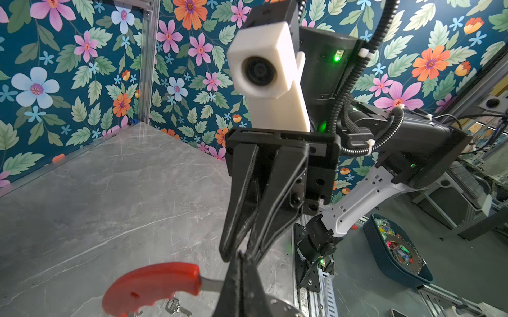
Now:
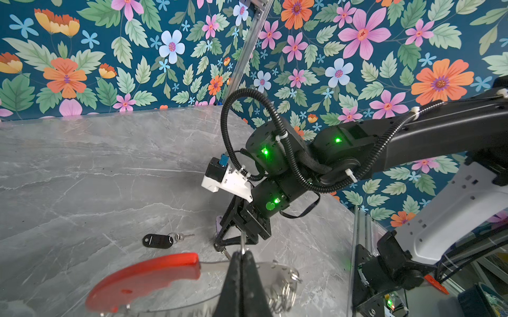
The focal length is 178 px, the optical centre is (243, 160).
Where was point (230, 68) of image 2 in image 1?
[133, 80]
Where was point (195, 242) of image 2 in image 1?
[148, 315]
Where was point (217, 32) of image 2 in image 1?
[98, 49]
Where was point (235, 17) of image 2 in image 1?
[117, 25]
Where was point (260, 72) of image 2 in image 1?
[171, 78]
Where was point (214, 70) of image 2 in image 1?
[113, 91]
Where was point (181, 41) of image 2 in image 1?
[49, 78]
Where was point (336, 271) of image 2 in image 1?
[281, 260]
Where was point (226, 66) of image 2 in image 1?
[127, 81]
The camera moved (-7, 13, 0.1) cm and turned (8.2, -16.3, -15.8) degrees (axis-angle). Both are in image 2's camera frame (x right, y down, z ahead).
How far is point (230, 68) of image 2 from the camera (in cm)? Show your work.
Same point in image 1: (133, 80)
Lens distortion: small, but non-square pixels can throw off triangulation
Depth by eye ≈ 78.6 cm
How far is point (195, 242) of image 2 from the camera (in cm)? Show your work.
Same point in image 1: (148, 315)
Lens distortion: small, but non-square pixels can throw off triangulation
Depth by eye ≈ 33.8 cm
